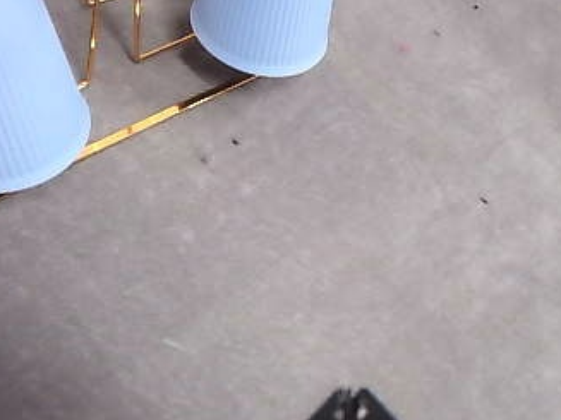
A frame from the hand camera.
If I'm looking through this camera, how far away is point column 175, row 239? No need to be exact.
Roughly 44 cm from the viewpoint.
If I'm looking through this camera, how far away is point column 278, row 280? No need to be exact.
Roughly 44 cm from the viewpoint.
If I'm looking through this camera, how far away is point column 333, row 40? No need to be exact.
Roughly 56 cm from the viewpoint.
